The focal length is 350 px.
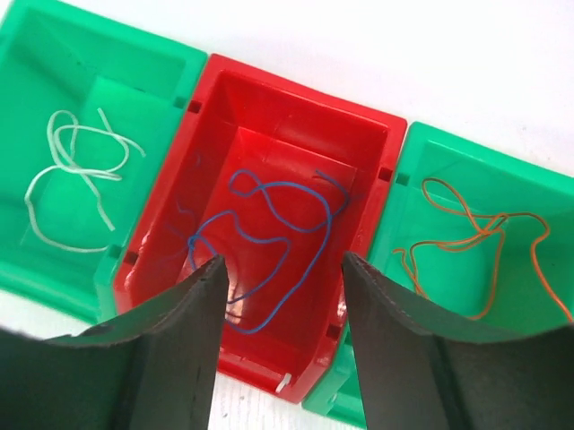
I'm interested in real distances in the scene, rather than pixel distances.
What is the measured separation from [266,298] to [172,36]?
8.84 inches

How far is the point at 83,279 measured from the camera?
0.756 ft

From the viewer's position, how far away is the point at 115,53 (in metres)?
0.220

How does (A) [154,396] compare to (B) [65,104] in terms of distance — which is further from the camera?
(B) [65,104]

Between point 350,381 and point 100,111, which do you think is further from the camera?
point 100,111

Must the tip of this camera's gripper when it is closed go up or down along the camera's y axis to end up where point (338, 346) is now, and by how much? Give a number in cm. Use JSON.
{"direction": "down", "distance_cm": 4.6}

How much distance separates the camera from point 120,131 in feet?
0.879

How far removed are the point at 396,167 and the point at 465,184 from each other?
0.063 m

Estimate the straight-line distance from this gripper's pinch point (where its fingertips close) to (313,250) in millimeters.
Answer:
109

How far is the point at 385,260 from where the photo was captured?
0.183 metres

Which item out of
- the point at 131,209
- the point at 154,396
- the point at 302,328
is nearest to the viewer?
the point at 154,396

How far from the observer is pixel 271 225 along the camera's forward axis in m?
0.260

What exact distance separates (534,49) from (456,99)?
81mm

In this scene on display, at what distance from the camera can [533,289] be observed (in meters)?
0.210

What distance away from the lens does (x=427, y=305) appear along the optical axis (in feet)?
0.293

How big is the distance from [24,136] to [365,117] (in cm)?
22.0

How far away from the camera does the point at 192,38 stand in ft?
0.932

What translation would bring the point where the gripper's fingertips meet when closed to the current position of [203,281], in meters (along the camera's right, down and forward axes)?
(-0.025, 0.002, -0.040)

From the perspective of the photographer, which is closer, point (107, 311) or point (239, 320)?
point (107, 311)

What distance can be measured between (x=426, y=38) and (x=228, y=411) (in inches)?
12.90

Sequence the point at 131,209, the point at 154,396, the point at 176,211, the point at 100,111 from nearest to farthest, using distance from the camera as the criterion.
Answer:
the point at 154,396, the point at 131,209, the point at 176,211, the point at 100,111

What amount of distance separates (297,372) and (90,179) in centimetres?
20.4

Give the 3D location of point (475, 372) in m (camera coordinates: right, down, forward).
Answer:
(0.026, 0.021, 0.049)

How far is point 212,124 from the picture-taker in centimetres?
21.2

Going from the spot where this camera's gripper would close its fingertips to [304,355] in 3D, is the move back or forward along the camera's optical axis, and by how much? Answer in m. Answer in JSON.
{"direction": "forward", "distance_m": 0.053}

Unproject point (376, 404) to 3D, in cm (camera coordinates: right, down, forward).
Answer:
(2.3, 4.9, 9.2)

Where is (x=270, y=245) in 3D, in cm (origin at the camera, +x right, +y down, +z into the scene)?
(-1.3, 1.9, 25.8)
